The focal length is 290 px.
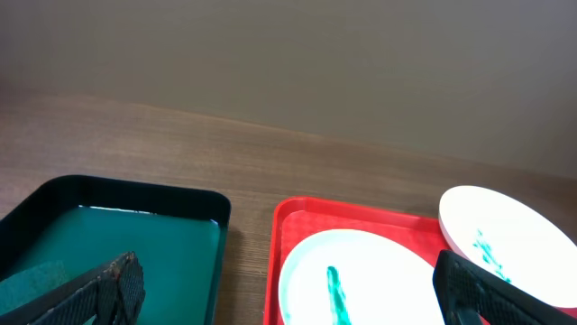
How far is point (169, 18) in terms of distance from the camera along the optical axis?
1.682ft

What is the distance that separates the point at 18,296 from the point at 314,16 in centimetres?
52.9

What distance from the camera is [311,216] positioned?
386 mm

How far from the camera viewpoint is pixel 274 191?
0.422 metres

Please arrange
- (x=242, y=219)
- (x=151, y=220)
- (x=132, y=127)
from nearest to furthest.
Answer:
(x=151, y=220) → (x=242, y=219) → (x=132, y=127)

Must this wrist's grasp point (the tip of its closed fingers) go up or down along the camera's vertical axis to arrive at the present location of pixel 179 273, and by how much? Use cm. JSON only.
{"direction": "down", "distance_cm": 7.0}

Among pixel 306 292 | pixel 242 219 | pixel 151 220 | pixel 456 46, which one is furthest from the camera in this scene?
pixel 456 46

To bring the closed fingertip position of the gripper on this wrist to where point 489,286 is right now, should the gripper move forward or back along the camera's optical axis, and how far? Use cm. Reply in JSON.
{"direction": "back", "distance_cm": 2.5}

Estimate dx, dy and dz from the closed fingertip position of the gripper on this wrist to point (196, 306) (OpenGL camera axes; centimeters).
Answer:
(-7.9, -8.9, -15.4)

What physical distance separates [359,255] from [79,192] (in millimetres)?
314

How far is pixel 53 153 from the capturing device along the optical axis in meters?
0.396

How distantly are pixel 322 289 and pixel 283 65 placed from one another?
0.416 meters

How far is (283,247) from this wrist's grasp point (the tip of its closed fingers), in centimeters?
24.1

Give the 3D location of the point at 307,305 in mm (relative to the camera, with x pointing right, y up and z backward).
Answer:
(17, -131, -269)

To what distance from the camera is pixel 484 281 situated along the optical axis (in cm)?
7.2

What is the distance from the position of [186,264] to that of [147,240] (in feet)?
0.165

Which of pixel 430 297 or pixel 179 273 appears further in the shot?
pixel 430 297

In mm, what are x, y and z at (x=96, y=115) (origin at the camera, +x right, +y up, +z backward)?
(-340, 85, -514)

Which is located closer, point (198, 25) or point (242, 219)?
point (242, 219)

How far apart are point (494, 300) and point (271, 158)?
445 millimetres

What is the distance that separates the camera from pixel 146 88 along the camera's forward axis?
0.574 m

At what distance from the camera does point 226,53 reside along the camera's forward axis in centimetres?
54.6

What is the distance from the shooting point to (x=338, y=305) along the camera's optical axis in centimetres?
27.6

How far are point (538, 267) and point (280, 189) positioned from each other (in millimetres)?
352

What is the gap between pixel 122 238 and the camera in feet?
0.961

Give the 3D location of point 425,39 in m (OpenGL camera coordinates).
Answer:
(0.255, 0.232, -0.544)

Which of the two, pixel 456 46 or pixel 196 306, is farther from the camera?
pixel 456 46
